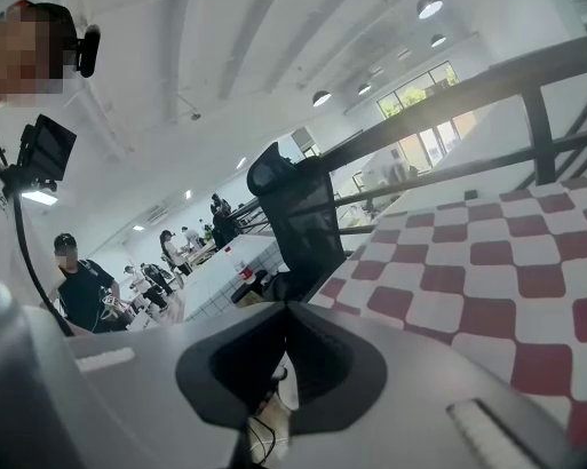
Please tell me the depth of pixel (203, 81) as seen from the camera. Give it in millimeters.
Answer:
It's 2489mm away.
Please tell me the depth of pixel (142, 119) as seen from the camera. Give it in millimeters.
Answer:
It's 2343mm away.
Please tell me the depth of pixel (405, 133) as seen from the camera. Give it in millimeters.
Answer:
It's 443mm away.
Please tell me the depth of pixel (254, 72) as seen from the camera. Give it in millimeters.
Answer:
It's 3016mm away.
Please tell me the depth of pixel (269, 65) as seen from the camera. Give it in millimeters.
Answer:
It's 3009mm away.
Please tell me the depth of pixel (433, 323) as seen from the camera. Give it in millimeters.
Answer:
It's 234mm away.
